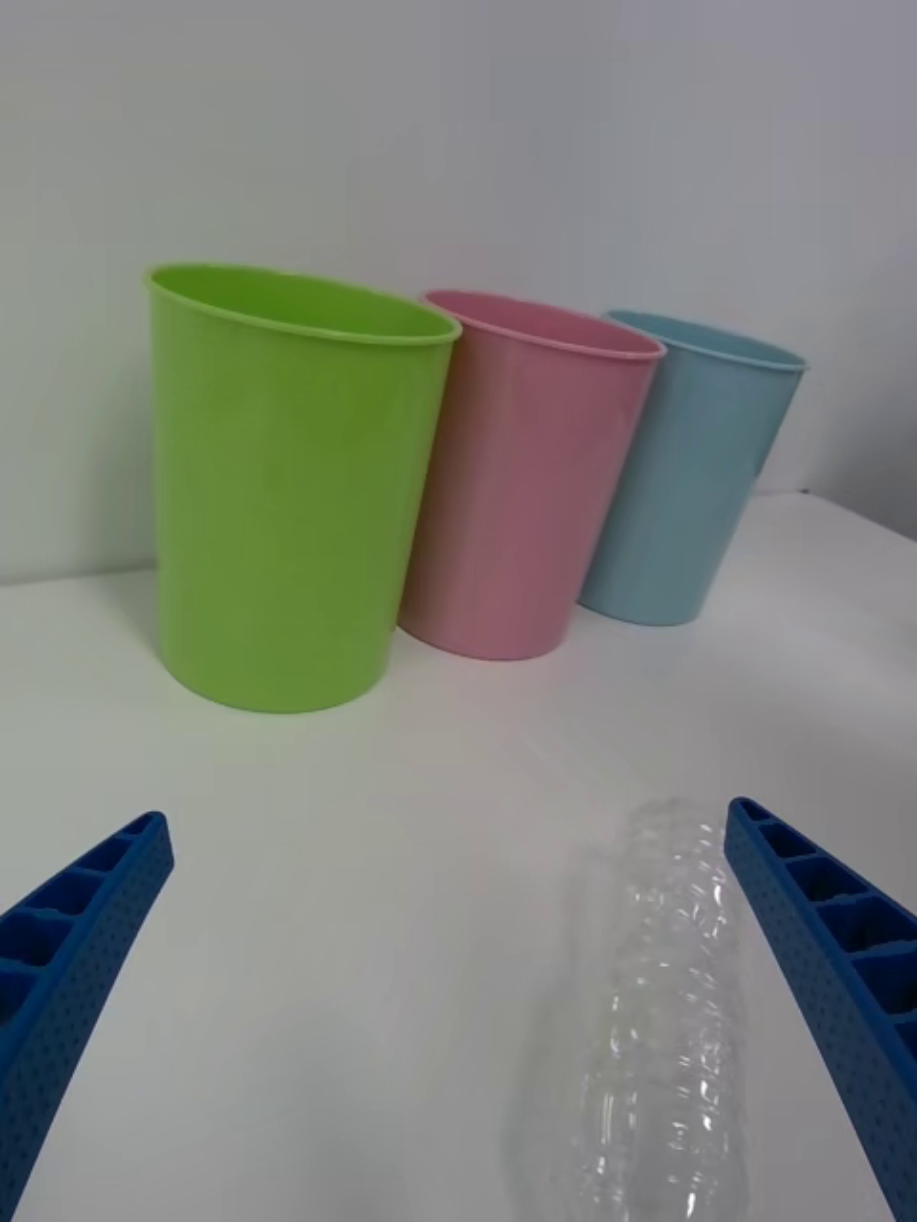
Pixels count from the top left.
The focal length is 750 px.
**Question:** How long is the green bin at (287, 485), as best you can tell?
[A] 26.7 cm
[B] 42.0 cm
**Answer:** A

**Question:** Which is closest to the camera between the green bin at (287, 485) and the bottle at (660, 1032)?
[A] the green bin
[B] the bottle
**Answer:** B

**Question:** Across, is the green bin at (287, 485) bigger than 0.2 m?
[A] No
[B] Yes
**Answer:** A

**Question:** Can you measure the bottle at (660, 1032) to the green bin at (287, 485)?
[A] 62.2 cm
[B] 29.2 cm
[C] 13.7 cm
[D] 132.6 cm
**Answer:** B

